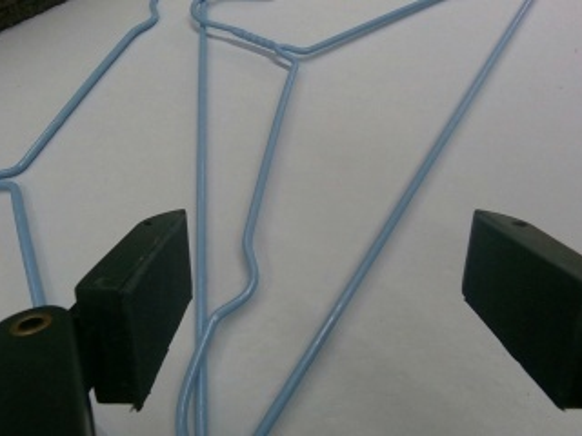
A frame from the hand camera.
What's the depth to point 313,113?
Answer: Looking through the camera, point 313,113 is about 22.7 cm away.
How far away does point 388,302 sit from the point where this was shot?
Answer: The depth of point 388,302 is 16.7 cm.
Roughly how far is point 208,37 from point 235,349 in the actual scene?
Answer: Point 235,349 lies at a distance from point 208,37 of about 21.1 cm.
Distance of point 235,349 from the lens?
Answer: Point 235,349 has a depth from the camera of 16.1 cm.
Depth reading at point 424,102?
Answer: Seen from the camera, point 424,102 lies at a depth of 22.8 cm.
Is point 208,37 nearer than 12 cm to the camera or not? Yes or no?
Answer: No.
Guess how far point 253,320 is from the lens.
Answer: Point 253,320 is at a depth of 16.6 cm.
